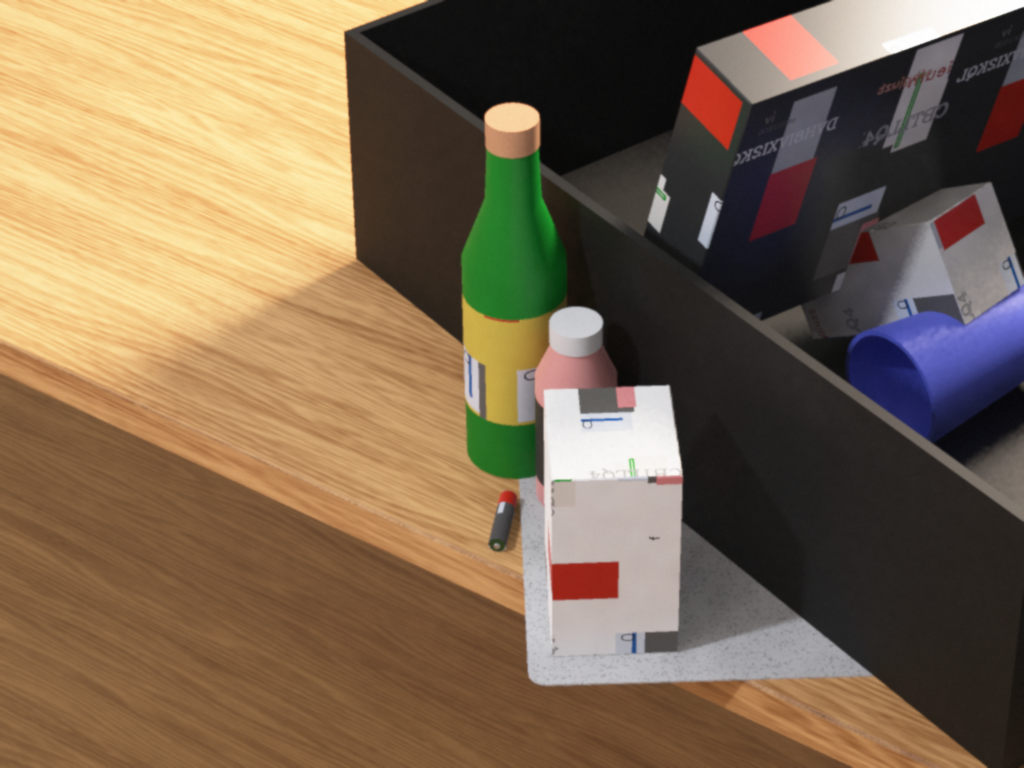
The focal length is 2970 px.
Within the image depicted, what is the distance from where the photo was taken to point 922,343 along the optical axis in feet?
5.64

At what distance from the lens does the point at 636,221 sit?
1.96 m

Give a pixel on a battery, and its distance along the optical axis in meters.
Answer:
[502, 521], 1.701 meters

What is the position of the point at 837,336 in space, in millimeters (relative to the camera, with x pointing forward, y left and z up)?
(1816, -199, 29)

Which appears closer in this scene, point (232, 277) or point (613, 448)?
point (613, 448)

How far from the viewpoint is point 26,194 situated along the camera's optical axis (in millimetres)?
1999

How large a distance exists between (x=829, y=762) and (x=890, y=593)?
113.7 cm

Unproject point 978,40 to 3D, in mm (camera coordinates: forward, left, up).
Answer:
(1689, -266, 196)

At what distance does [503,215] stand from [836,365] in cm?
28.1

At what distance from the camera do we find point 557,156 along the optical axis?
1.99 meters

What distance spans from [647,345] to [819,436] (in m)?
0.15

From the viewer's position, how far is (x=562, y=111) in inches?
77.62

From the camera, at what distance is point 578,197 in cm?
167.8

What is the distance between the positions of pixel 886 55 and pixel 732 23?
0.40 metres

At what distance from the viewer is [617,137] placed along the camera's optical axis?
2.02 m

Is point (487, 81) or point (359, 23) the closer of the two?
point (487, 81)

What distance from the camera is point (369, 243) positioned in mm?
1908

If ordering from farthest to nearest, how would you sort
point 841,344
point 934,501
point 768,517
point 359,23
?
point 359,23 → point 841,344 → point 768,517 → point 934,501
